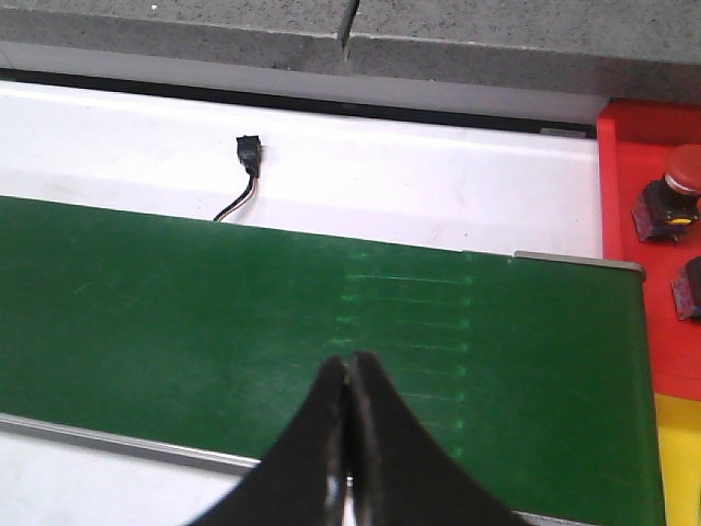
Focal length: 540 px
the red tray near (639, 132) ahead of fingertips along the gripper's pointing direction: 37 centimetres
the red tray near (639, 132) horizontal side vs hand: right
